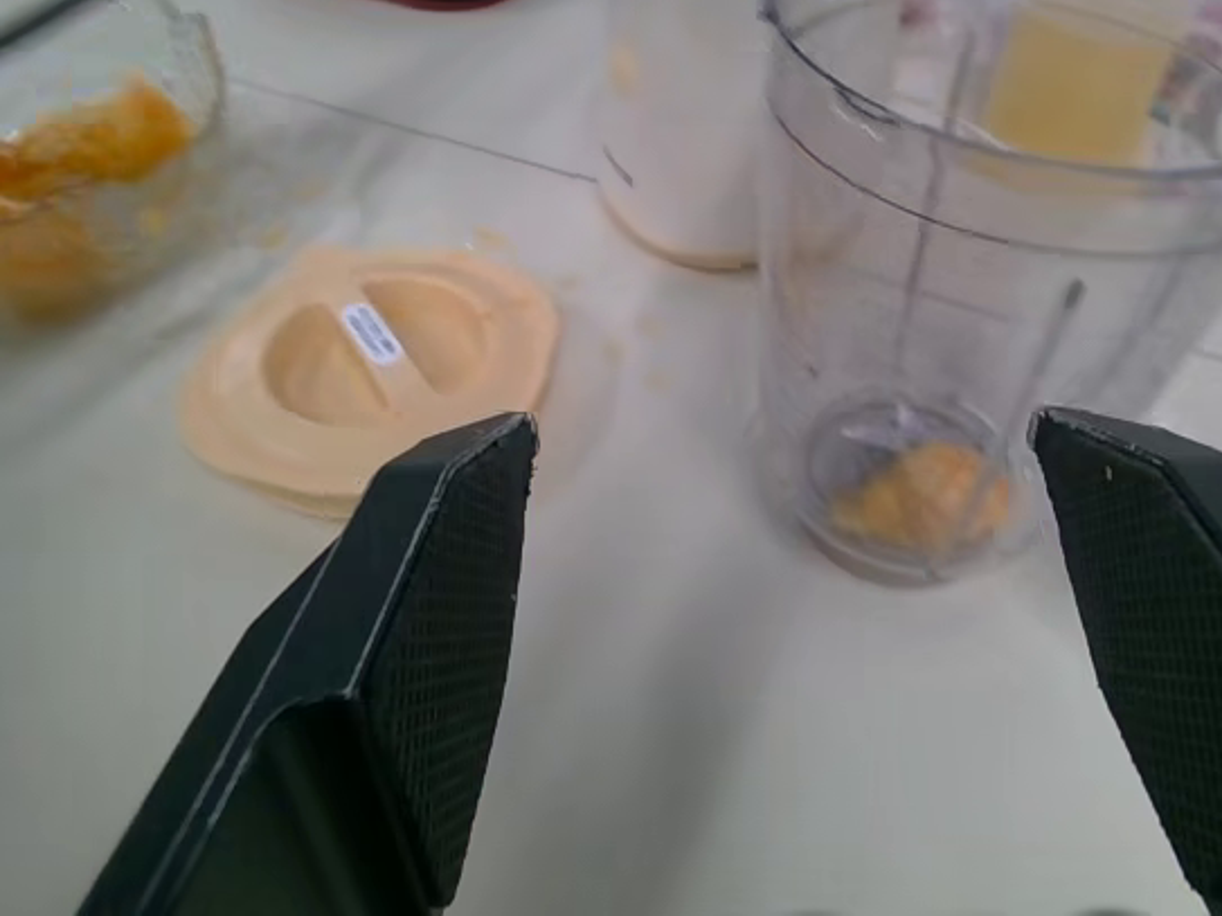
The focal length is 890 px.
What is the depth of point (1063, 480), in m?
0.094
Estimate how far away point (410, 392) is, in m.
0.319
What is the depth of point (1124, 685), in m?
0.081
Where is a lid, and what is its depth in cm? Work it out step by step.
Position in the image: (372, 352)
Edges: (198, 456), (518, 273)
Size in the image = √((518 − 198)² + (456 − 273)²) = 369 px
True size ≈ 13.9 cm
Distance from the camera = focal length × true size / size in the image = 890 × 13.9 / 369 = 33.5 cm
